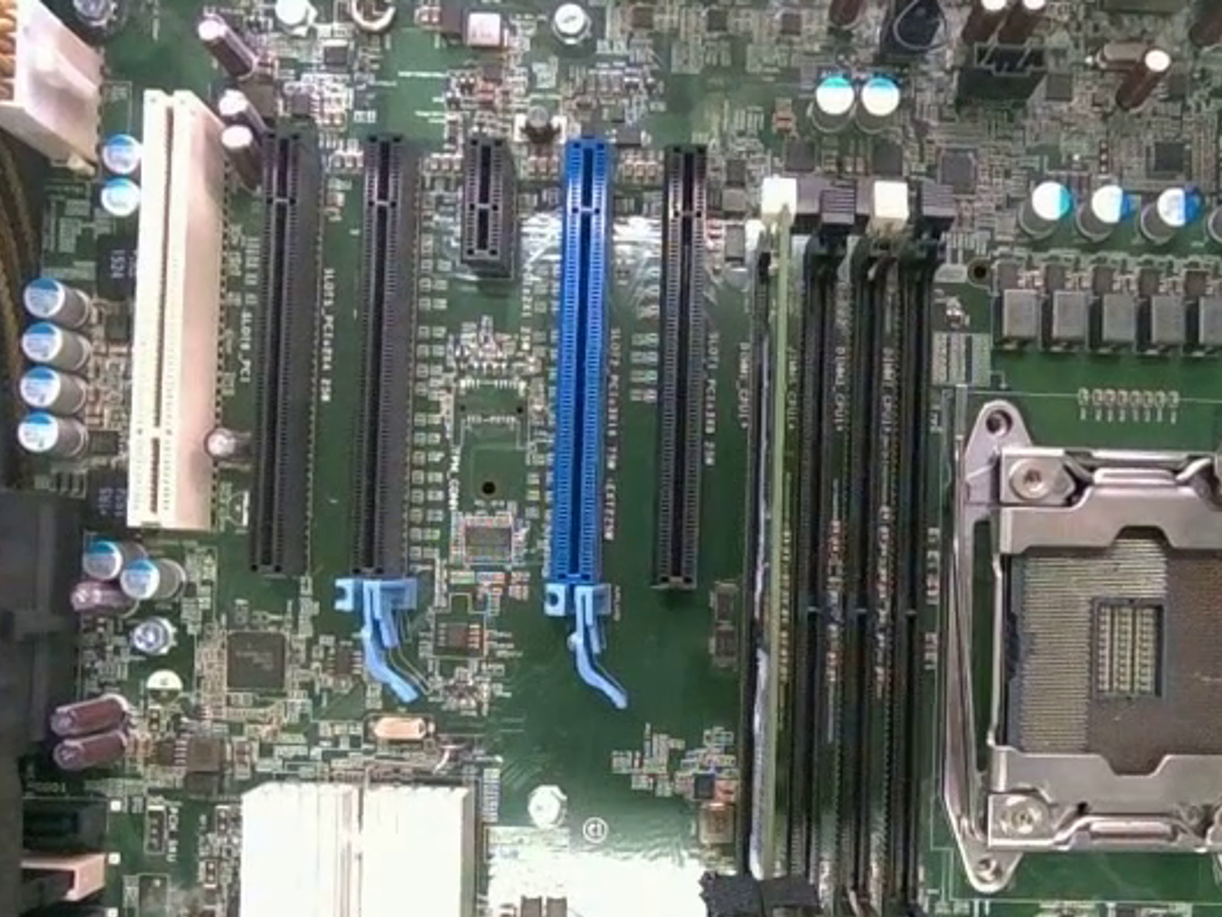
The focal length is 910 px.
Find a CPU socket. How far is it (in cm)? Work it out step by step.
Position in the image: (1135, 695)
Opposite edges: (1136, 849), (1143, 453)
Apparent span = sqrt((1143 - 1136)**2 + (849 - 453)**2) = 396 px
Real span ~ 8.3 cm
Depth = focal length * real span / apparent span = 910 * 8.3 / 396 = 19.1 cm
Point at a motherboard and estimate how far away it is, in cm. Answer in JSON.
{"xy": [626, 450], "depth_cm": 19.4}
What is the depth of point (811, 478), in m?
0.19
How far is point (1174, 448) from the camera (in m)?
0.20
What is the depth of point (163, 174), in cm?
17.8
